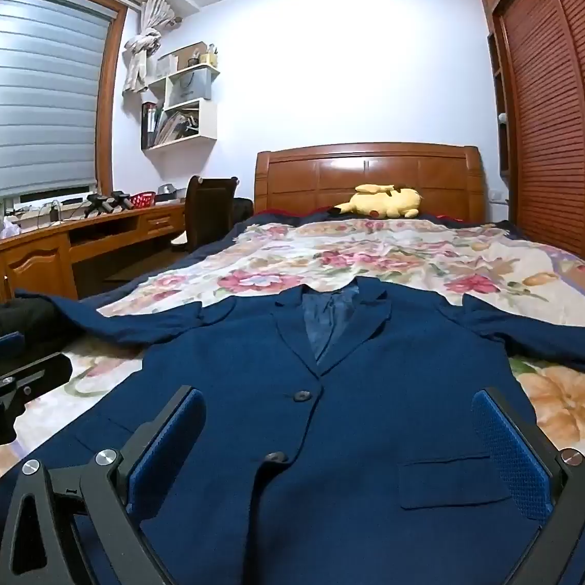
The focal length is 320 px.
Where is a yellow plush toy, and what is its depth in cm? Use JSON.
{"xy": [373, 199], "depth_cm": 160.9}
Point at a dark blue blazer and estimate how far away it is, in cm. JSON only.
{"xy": [387, 511], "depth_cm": 16.7}
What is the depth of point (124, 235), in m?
1.313
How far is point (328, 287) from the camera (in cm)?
69.3
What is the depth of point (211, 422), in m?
0.264
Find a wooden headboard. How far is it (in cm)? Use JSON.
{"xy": [302, 181], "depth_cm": 182.5}
